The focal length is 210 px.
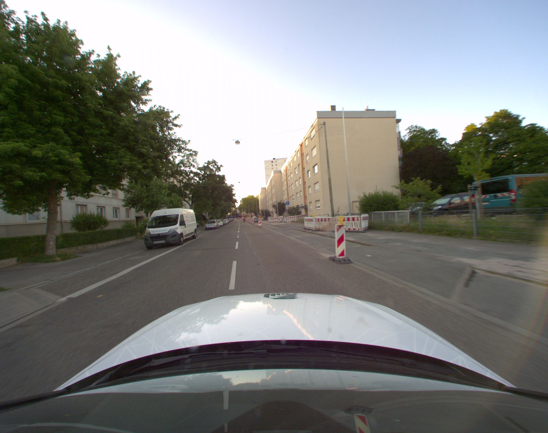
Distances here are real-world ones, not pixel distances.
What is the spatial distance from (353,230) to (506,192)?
760 centimetres

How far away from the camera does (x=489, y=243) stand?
7163 mm

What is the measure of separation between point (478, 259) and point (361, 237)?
5859 mm

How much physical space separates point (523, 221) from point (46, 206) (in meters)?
22.3

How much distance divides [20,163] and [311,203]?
107 feet

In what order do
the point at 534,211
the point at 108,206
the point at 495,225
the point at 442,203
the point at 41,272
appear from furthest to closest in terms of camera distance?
the point at 108,206, the point at 442,203, the point at 495,225, the point at 41,272, the point at 534,211

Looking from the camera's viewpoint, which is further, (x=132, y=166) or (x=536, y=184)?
(x=132, y=166)

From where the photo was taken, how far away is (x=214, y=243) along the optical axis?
13155 mm

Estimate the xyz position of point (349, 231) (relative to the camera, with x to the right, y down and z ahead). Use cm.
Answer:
(488, 106, 1397)

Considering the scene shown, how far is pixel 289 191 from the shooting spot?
55.6m

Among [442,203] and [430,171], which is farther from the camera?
[430,171]

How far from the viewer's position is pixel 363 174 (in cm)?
2971

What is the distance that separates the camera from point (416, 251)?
22.6ft

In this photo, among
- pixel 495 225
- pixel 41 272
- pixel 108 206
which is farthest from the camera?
pixel 108 206

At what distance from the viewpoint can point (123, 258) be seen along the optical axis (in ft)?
32.4

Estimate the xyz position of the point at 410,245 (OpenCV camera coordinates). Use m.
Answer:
(5.11, 1.14, 7.92)

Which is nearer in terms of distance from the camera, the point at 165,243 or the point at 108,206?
the point at 165,243

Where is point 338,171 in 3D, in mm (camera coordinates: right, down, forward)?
(8914, -6355, 29942)

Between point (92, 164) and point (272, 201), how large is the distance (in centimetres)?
6901

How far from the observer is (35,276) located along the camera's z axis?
6.85 metres

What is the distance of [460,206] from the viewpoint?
1512 centimetres

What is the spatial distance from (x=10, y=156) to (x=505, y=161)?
4829cm

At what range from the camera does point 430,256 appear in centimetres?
603
